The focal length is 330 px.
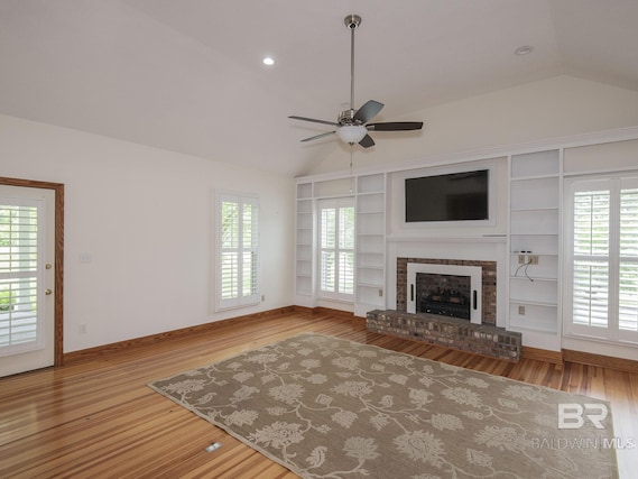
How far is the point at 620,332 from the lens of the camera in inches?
156

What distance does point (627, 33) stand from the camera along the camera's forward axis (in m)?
2.87

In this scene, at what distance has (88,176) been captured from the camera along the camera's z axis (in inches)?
167

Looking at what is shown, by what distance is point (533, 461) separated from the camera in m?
2.32

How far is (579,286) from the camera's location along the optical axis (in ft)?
13.8

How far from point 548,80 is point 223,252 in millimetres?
5477

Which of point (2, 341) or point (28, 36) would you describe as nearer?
point (28, 36)

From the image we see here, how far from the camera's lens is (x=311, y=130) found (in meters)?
5.69

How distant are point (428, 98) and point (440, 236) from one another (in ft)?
6.94

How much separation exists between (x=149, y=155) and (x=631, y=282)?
646 cm

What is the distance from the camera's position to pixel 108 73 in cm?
359

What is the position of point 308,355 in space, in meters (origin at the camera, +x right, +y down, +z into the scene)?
(-0.14, 1.53, 4.38)

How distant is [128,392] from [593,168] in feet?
19.2

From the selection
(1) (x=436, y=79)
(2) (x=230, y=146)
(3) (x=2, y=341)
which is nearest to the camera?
(3) (x=2, y=341)

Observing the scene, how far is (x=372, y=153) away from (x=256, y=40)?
312 cm

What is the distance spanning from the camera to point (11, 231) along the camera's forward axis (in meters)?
3.64

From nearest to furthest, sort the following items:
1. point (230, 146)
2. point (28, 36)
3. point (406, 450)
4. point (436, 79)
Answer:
point (406, 450)
point (28, 36)
point (436, 79)
point (230, 146)

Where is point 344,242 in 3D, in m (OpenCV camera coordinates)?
(0.51, 0.07, 6.51)

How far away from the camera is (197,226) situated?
5.49m

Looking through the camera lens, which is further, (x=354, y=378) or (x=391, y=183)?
(x=391, y=183)

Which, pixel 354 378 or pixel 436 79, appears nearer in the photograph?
pixel 354 378

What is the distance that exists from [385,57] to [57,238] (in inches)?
176

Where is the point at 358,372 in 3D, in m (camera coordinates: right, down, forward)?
(0.45, 1.54, 3.82)
